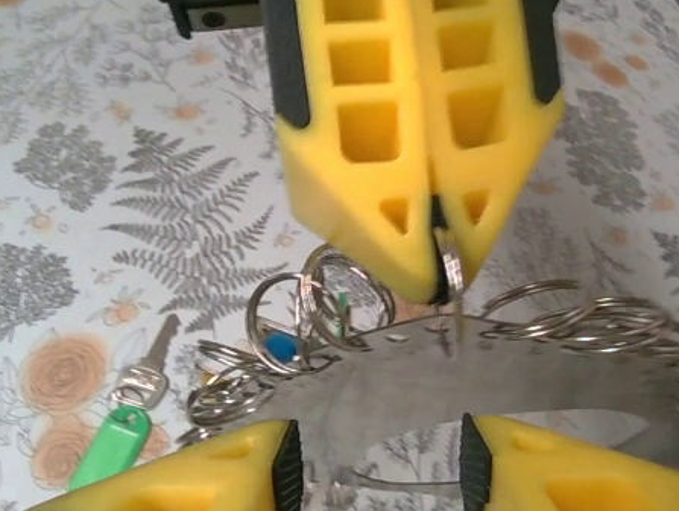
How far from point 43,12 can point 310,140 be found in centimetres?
45.0

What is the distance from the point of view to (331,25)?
98 millimetres

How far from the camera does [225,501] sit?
0.070m

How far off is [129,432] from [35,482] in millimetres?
44

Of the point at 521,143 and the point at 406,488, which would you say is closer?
the point at 521,143

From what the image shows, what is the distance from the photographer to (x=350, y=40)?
0.098m

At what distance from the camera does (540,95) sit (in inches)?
3.96

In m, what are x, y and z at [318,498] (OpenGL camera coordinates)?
(-0.010, -0.118, -0.298)

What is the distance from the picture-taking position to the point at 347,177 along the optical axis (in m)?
0.098

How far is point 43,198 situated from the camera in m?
0.368

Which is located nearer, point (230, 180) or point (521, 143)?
point (521, 143)

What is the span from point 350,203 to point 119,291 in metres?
0.275

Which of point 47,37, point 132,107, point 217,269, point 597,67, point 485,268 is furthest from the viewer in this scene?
point 597,67

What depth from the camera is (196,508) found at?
0.245 feet

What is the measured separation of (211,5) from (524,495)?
0.131 meters

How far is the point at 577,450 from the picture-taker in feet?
0.248

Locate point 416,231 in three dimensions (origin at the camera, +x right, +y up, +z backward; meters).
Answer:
(0.013, 0.004, -0.100)

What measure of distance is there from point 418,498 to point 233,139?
25.5 cm

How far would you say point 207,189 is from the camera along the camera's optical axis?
386mm

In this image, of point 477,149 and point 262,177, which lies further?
point 262,177

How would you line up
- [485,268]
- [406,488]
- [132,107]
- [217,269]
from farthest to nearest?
1. [132,107]
2. [485,268]
3. [217,269]
4. [406,488]

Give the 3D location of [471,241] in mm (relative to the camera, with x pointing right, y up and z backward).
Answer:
(23, 3, -100)

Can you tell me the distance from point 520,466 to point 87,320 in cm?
30.3
